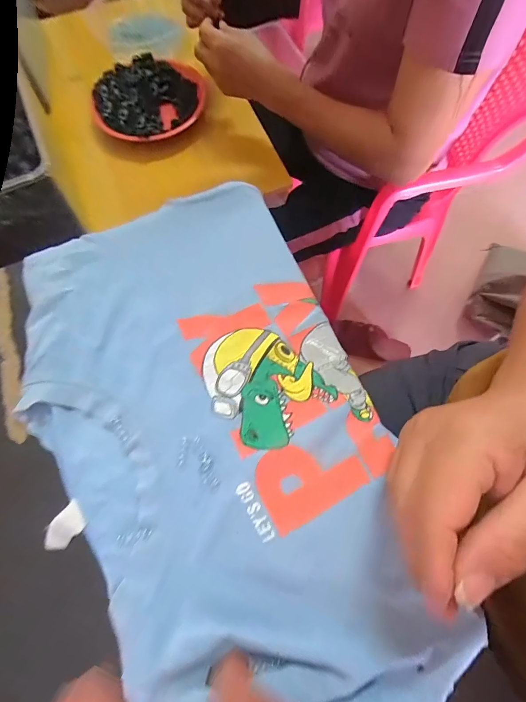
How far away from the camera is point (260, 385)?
0.738 feet

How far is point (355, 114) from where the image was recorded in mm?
459

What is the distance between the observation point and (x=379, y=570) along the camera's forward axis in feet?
0.61

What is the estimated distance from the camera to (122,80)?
22.45 inches

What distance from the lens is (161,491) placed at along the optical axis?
0.671 feet

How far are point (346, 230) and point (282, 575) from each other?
60.7 cm

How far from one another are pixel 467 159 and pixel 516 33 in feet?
0.64

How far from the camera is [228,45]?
0.47 m

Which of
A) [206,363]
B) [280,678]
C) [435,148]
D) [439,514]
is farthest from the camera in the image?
[435,148]

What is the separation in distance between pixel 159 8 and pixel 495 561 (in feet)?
3.49

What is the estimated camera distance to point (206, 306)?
9.77 inches

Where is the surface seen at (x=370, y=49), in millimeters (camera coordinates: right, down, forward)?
(164, -457, 510)

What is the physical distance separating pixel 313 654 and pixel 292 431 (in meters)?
0.11

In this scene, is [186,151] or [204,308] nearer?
[204,308]

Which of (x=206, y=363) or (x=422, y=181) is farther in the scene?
(x=422, y=181)

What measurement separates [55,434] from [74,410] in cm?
1.7

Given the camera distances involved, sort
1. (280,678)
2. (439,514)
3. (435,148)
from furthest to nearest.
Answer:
(435,148) → (280,678) → (439,514)

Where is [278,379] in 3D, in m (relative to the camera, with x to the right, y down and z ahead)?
(0.010, 0.019, 0.227)

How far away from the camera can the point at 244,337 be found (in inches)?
9.35

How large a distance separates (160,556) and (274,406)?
108 millimetres

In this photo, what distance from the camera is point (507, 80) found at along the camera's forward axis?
61.8 centimetres

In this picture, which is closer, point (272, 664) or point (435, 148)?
point (272, 664)

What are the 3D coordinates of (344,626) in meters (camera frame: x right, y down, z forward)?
(0.043, 0.143, 0.175)
